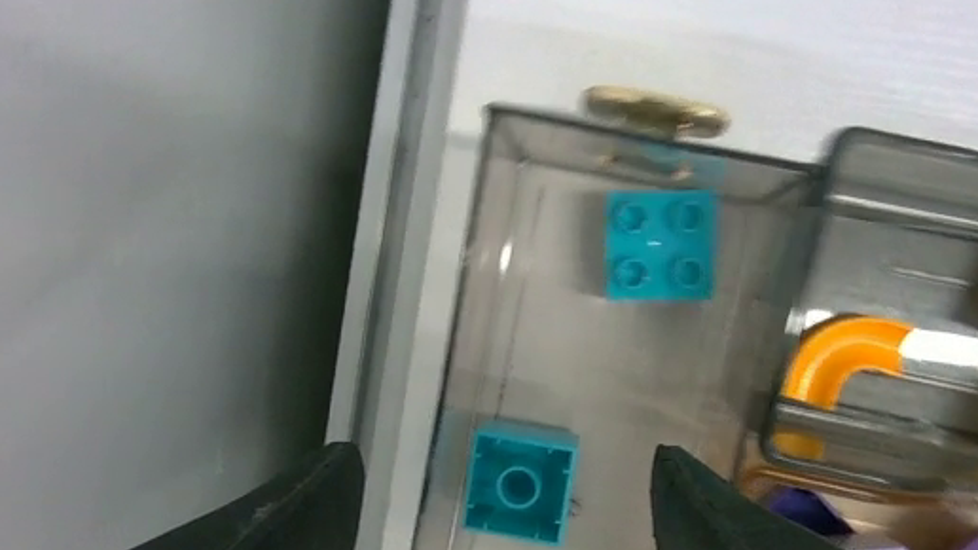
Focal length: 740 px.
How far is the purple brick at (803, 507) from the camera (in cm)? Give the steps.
True size ≈ 2.6 cm
Endpoints: (774, 493), (851, 530)
Apparent size = sqrt((851 - 774)^2 + (530 - 493)^2) = 85 px
Distance = focal length * true size / apparent size = 740 * 2.6 / 85 = 22.6 cm
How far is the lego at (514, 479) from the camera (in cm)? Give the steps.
True size ≈ 3.2 cm
Endpoints: (469, 472), (571, 488)
Apparent size = sqrt((571 - 469)^2 + (488 - 472)^2) = 103 px
Distance = focal length * true size / apparent size = 740 * 3.2 / 103 = 23.0 cm
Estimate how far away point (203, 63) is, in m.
0.235
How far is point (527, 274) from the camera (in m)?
0.241
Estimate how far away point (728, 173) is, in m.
0.188
